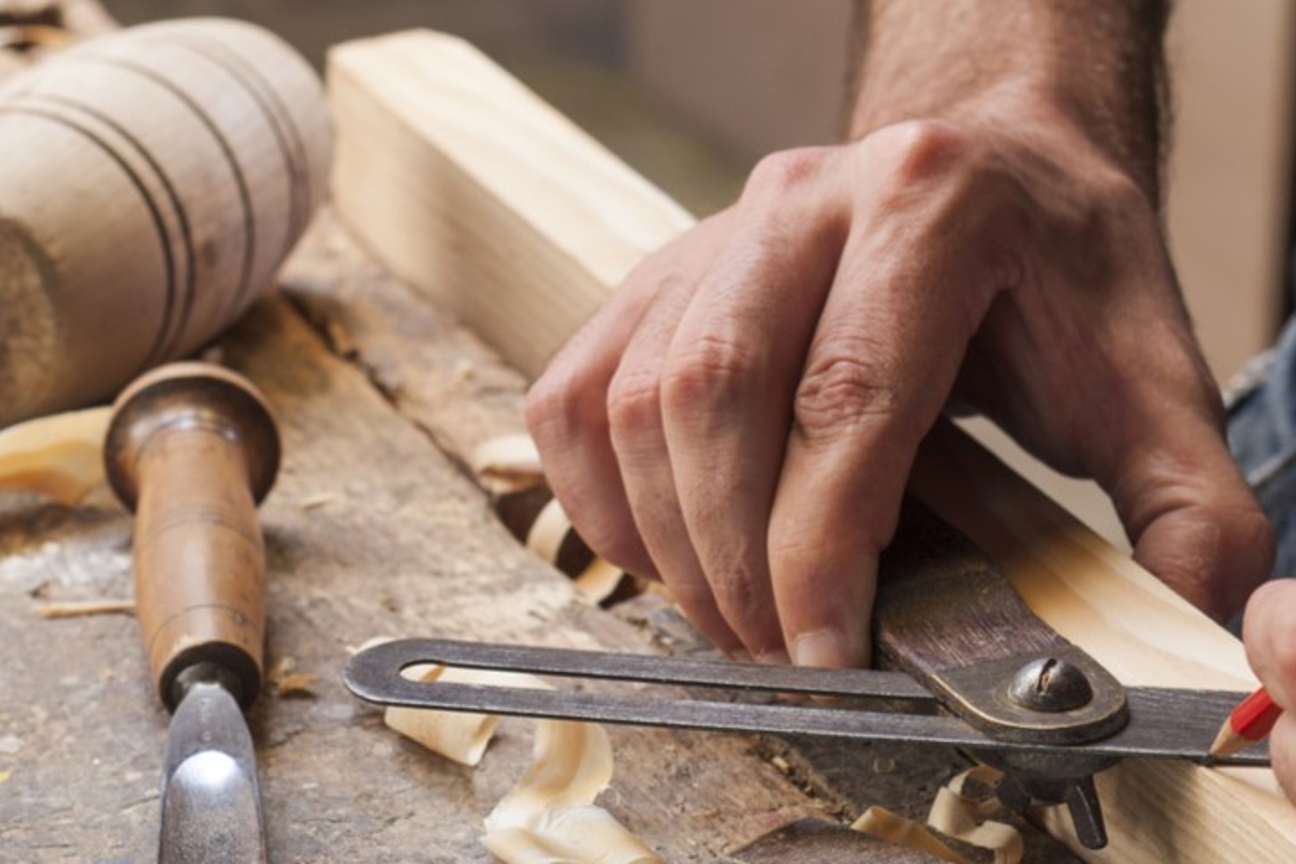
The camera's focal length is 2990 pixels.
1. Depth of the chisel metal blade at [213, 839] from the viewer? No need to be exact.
59cm.
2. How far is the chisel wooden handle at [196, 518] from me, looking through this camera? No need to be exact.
Close to 68cm.
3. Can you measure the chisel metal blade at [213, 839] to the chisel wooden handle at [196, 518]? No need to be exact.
Looks like 11cm.
